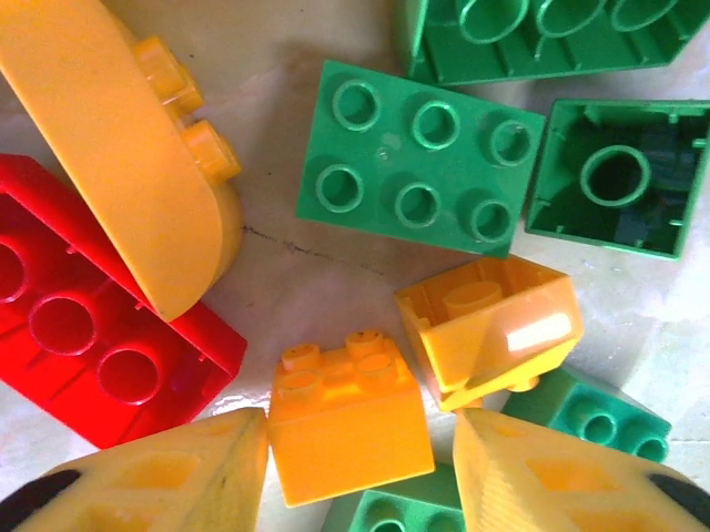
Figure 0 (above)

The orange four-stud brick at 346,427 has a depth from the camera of 8.6 cm.
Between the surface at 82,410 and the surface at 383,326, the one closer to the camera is the surface at 82,410.
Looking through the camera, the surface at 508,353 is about 8.7 cm away.
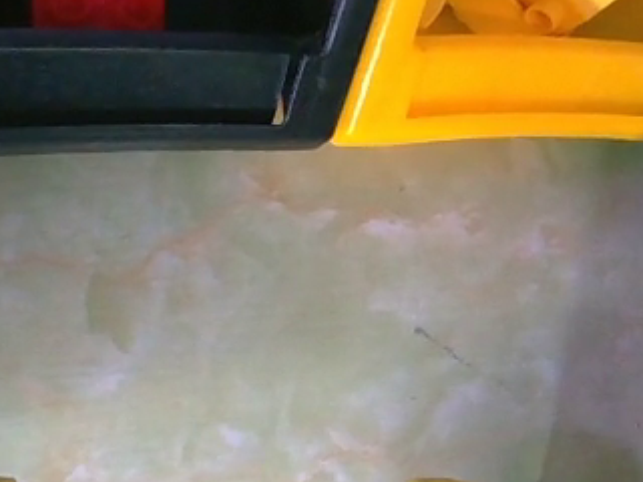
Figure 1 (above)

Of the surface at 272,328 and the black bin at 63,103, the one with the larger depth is the surface at 272,328.
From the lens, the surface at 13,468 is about 17.5 cm away.
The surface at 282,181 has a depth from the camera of 22.0 cm.
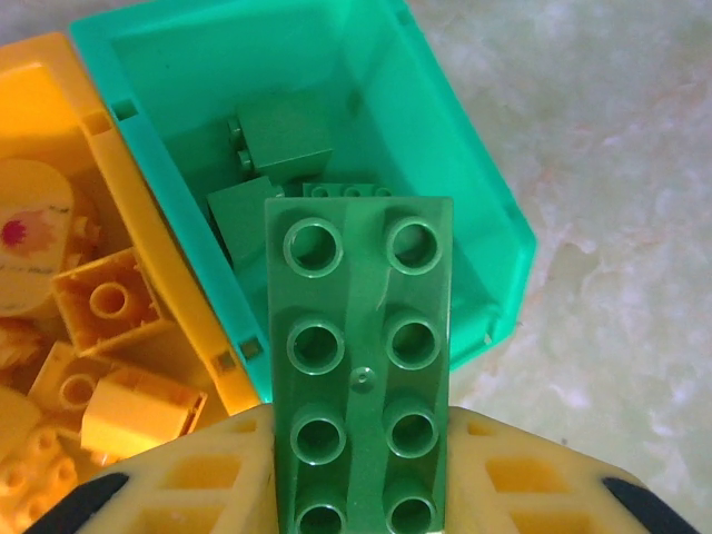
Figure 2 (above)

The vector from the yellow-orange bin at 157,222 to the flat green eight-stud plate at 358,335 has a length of 9.6 cm.
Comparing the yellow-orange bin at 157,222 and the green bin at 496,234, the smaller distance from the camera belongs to the yellow-orange bin.
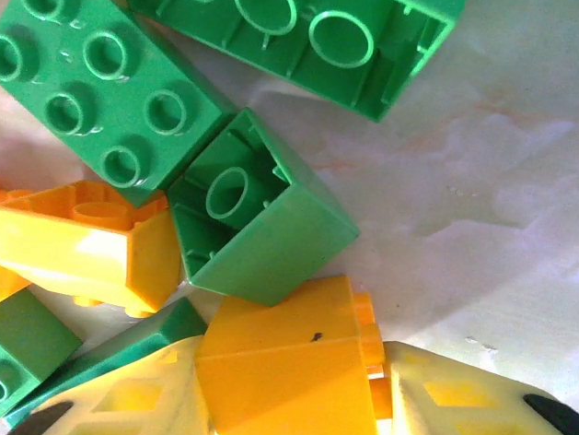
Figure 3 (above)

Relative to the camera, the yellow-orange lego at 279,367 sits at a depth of 7.7 cm.
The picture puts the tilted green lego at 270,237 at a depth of 8.1 cm.
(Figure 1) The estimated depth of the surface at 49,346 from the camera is 18.3 cm.
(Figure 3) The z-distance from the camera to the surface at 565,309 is 10.3 cm.
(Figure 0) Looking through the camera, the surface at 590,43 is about 9.8 cm away.
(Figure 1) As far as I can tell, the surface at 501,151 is 25.8 cm from the camera.
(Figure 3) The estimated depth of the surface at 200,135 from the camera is 7.8 cm.
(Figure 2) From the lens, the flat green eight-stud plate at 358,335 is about 7.5 cm away.
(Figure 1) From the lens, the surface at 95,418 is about 18.6 cm away.
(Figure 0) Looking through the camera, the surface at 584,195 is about 10.1 cm away.
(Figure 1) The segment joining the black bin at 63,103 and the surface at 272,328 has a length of 8.6 cm.
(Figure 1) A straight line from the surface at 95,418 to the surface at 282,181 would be 8.1 cm long.
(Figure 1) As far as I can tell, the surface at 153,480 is 19.0 cm from the camera.
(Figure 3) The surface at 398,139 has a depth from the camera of 9.4 cm.
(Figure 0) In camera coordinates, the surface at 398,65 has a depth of 10.3 cm.
